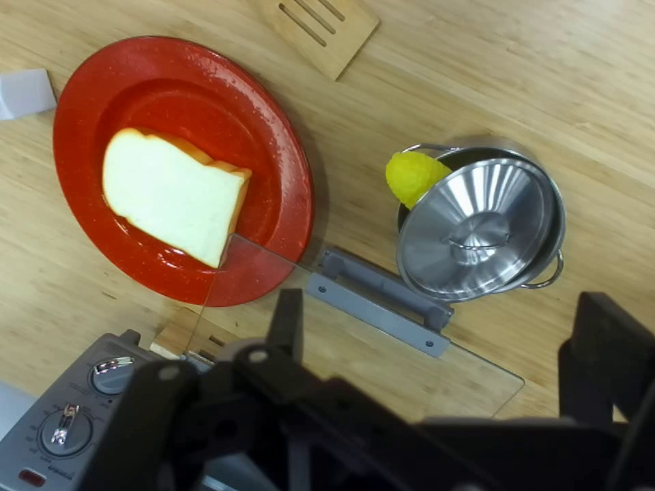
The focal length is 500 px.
The pot @ (558, 211) is at a depth of 354 millimetres.
The Euclidean distance from the pot @ (558, 211) to the lid @ (438, 248) measures 91 millimetres.
Along the camera's viewing axis, the lid @ (438, 248) is 355 millimetres out.
The direct distance between the spot at pixel (89, 392) and the spot at pixel (561, 187) works out to 431 millimetres.
Of the spot at pixel (606, 44) and the spot at pixel (154, 203), the one with the larger depth is the spot at pixel (154, 203).
The estimated depth of the spot at pixel (424, 414) from the camera is 561 millimetres.
From the spot at pixel (606, 44) to the spot at pixel (424, 414) it is 406 millimetres.
The image puts the spot at pixel (89, 392) at a depth of 436 millimetres.
